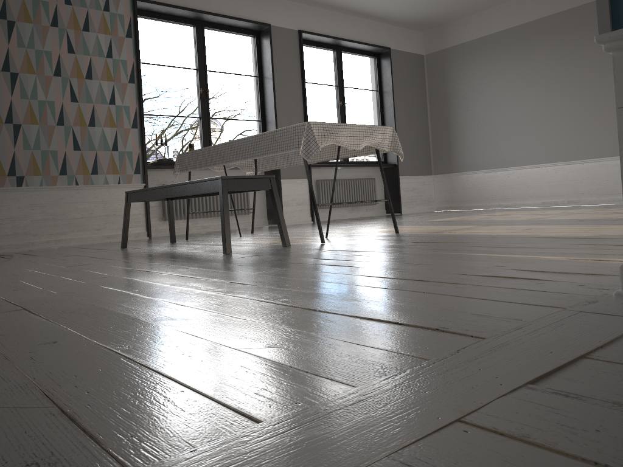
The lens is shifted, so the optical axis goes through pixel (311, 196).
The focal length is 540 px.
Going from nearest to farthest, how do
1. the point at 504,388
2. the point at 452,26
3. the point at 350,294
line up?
the point at 504,388, the point at 350,294, the point at 452,26

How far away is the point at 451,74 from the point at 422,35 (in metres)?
0.92

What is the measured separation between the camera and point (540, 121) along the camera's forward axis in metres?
7.54

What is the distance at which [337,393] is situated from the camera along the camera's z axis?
73cm

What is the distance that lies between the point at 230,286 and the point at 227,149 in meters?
2.49

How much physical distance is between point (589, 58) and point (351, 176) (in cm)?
356

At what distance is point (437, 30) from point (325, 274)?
7.76 meters

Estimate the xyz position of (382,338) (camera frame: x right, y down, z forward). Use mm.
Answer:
(133, 264, 1001)

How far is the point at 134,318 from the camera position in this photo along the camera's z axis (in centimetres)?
133

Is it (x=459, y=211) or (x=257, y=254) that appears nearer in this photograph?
(x=257, y=254)

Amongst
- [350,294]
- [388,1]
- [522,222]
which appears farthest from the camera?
[388,1]

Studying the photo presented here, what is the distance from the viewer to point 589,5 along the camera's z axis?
22.9ft

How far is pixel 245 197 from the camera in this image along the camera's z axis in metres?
6.85

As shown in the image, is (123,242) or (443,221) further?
(443,221)

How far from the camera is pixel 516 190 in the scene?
7.85 meters

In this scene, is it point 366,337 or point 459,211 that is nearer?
point 366,337

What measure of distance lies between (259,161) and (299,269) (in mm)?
3230

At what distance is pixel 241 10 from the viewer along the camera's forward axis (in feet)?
22.1

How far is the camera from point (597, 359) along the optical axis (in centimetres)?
80

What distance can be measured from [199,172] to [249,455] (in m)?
6.18

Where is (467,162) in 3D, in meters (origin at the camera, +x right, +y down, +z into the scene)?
(2.46, -0.55, 8.49)

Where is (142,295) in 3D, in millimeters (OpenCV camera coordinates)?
(-549, 319, 1744)

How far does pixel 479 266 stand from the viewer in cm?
190
